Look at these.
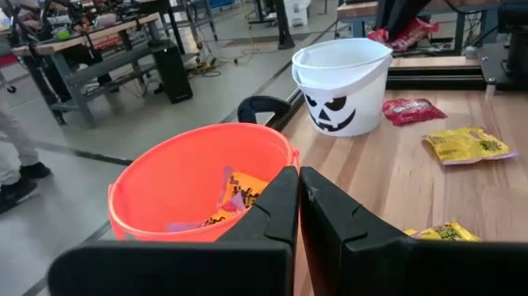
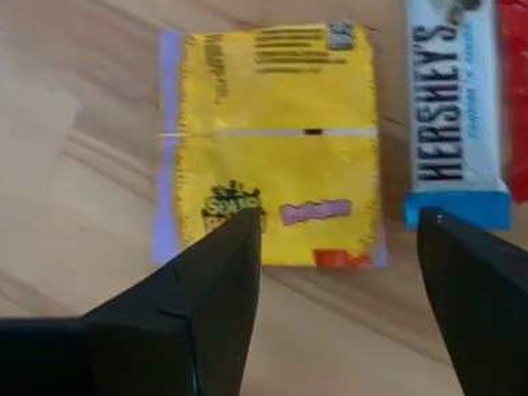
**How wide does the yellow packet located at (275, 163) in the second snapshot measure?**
From the image, the width of the yellow packet located at (275, 163) in the second snapshot is estimated at 7.7 cm.

